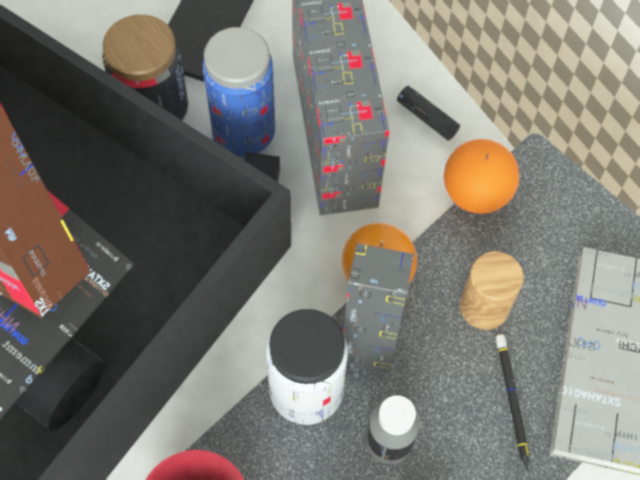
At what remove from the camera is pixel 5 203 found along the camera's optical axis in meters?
0.822

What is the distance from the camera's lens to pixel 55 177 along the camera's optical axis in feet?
3.758

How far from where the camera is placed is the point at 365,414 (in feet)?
3.440

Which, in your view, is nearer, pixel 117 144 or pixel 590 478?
pixel 590 478

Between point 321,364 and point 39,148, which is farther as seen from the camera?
point 39,148

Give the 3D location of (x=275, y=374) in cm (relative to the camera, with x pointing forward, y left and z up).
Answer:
(94.7, 3.7, -11.2)

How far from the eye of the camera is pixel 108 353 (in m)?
1.068

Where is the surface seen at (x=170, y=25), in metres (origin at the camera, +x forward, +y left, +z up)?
(1.218, 0.161, 0.231)

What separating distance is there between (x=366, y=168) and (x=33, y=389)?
1.180 feet

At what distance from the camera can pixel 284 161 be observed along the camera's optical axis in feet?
3.807

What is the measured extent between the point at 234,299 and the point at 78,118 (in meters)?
0.277

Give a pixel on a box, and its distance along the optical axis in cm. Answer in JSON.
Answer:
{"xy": [340, 103], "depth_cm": 101.1}

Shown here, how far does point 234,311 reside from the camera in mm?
1075

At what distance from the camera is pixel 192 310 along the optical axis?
37.90 inches

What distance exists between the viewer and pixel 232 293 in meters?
1.036

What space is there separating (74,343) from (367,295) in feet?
0.926

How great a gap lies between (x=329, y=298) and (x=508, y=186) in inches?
8.01

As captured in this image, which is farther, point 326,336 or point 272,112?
point 272,112
